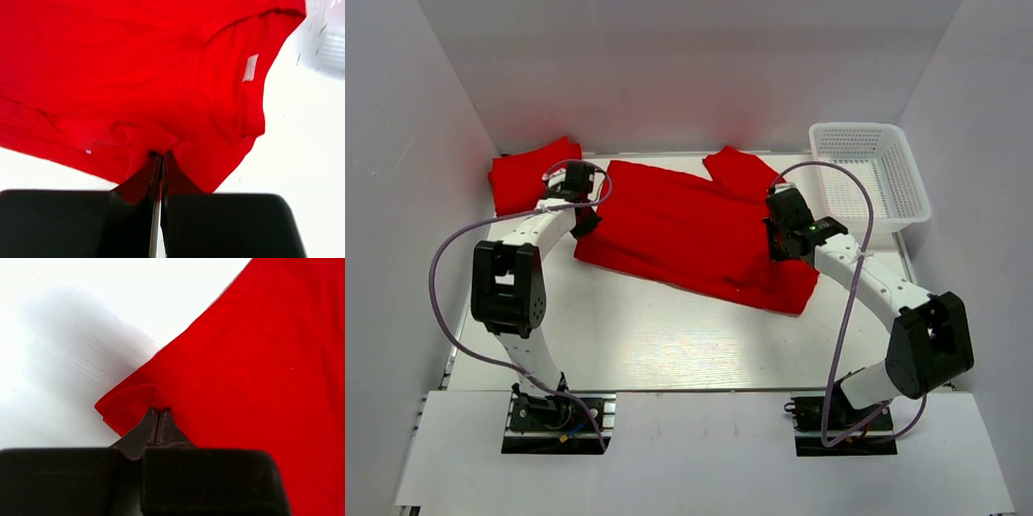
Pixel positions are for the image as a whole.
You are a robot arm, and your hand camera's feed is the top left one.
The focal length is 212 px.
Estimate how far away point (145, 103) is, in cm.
25.0
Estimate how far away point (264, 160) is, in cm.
28.0
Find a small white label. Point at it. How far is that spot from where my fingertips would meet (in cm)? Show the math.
Where the fingertips would meet: pixel (163, 155), depth ≈ 14.9 cm
Small white label: pixel (249, 67), depth ≈ 24.1 cm
Ahead = object depth - fingertip depth = 24.1 - 14.9 = 9.2 cm
Right of the fingertips ≈ 9.5 cm
Down from the fingertips ≈ -9.1 cm
Total distance = √(ahead² + right² + down²) = √(9.2² + 9.5² + (-9.1)²) = 16.1 cm
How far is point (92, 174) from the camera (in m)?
0.265
